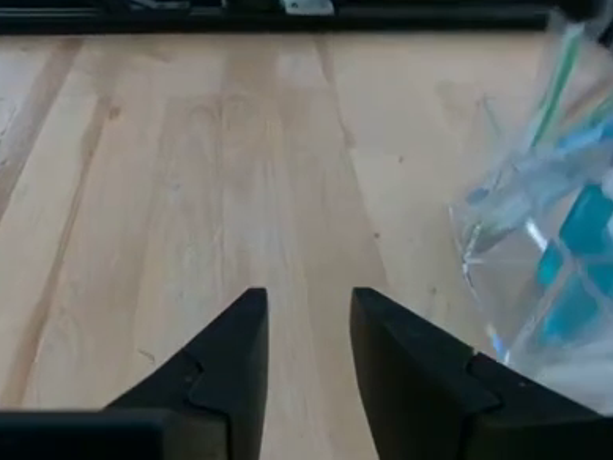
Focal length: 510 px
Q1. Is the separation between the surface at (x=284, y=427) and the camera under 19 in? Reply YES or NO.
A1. YES

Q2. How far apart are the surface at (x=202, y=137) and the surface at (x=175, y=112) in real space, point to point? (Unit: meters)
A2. 0.043 m

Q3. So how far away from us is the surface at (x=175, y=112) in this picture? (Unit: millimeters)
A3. Around 400 mm.

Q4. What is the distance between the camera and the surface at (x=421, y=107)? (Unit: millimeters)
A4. The surface at (x=421, y=107) sits about 435 mm away.

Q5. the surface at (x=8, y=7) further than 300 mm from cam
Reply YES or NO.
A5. YES

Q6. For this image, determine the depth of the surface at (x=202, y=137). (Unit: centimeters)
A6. It's 37.8 cm away.

